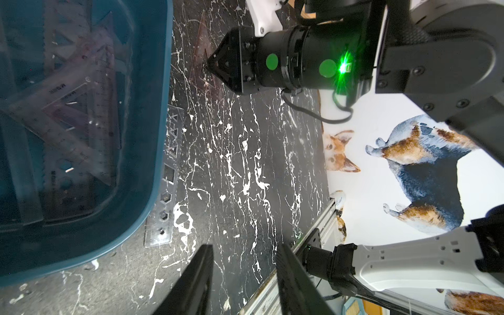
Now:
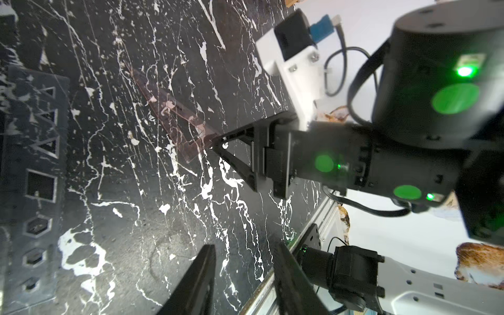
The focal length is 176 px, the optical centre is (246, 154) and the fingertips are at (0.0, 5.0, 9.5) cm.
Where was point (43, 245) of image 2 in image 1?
[167, 209]
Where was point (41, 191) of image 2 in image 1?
[168, 177]
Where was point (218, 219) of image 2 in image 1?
[251, 211]
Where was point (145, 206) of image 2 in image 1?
[213, 194]
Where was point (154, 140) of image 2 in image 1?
[219, 150]
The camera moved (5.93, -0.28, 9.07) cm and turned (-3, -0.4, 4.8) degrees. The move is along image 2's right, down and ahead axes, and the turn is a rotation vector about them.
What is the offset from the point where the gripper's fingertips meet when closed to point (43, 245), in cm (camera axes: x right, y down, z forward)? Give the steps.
Match in image 1: (167, 209)
Lens distortion: small
Corrected for the turn = (167, 209) rotated by (3, 0.4, -4.8) degrees = (174, 205)
Parallax in x = 174 - 43 = 131 px
Pixels from centre = 174 - 246 = -72 px
Depth = (focal length × move right - pixels from centre × move ahead) / parallax = (176 × 5.93 - (-72) × 9.07) / 131 = (1043.68 - (-653.04)) / 131 = 1696.72 / 131 = 13.0 cm
Right of the camera ≈ -15.0 cm
Down from the camera ≈ 6.3 cm
From the fingertips = (right, down, depth) - fingertips = (-15.0, 6.3, 13.0) - (0.0, 5.0, 9.5) = (-15.0, 1.3, 3.5) cm
If I closed now, would that point be between the fingertips? no
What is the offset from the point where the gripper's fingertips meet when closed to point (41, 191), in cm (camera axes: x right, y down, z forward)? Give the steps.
Match in image 1: (168, 177)
Lens distortion: small
Corrected for the turn = (168, 177) rotated by (3, 0.4, -4.8) degrees = (172, 174)
Parallax in x = 172 - 41 = 131 px
Pixels from centre = 172 - 246 = -74 px
Depth = (focal length × move right - pixels from centre × move ahead) / parallax = (176 × 5.93 - (-74) × 9.07) / 131 = (1043.68 - (-671.18)) / 131 = 1714.86 / 131 = 13.1 cm
Right of the camera ≈ -15.3 cm
Down from the camera ≈ 2.6 cm
From the fingertips = (right, down, depth) - fingertips = (-15.3, 2.6, 13.1) - (0.0, 5.0, 9.5) = (-15.3, -2.4, 3.6) cm
If I closed now, would that point be between the fingertips? no
